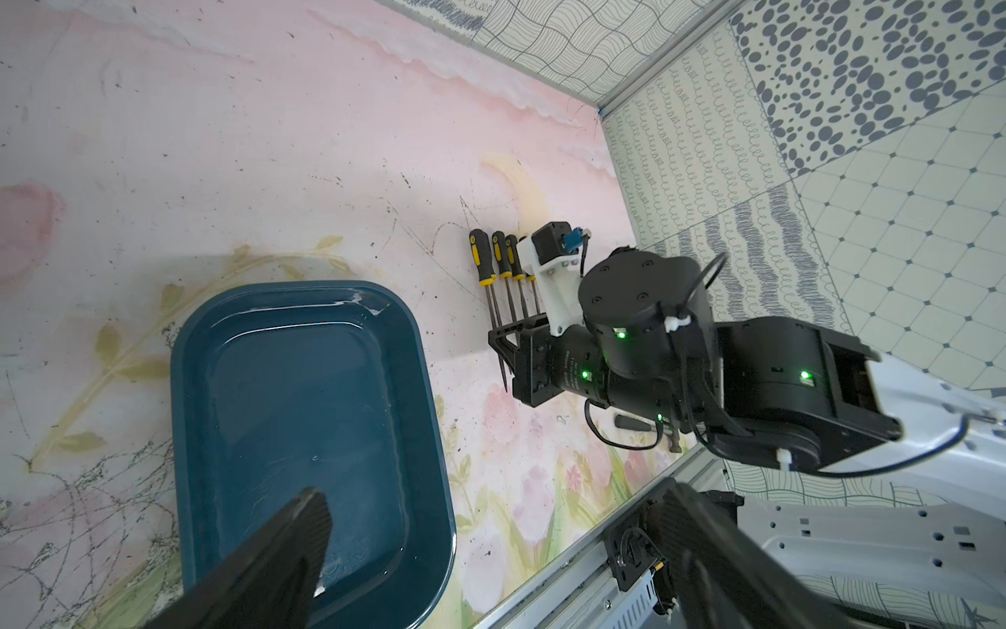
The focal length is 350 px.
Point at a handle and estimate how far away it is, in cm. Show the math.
Position in the image: (498, 237)
Edges: (496, 232), (505, 277)
Size in pixels = sqrt((505 - 496)^2 + (277 - 232)^2) = 46 px
Real size ≈ 6.0 cm
Depth = focal length * real size / size in pixels = 350 * 6.0 / 46 = 45.7 cm
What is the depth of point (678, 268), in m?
0.21
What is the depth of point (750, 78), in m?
0.65
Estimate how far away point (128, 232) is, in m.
0.26
